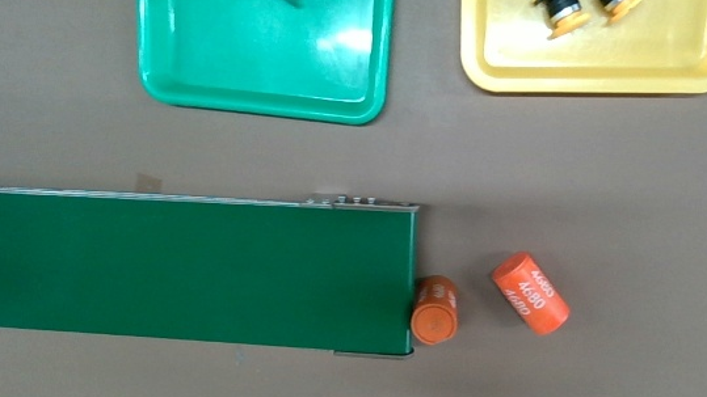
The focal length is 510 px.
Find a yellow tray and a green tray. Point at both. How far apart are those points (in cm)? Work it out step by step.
Yellow tray: at (680, 43), depth ≈ 49.7 cm
Green tray: at (226, 46), depth ≈ 52.5 cm
Difference across the image ≈ 45.9 cm
Depth difference = 52.5 − 49.7 = 2.8 cm
Total distance = √(difference across the image² + depth difference²) = √(45.9² + 2.8²) = 46.0 cm
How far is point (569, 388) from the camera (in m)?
0.595
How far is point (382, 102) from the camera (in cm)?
51.2
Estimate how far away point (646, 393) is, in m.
0.589
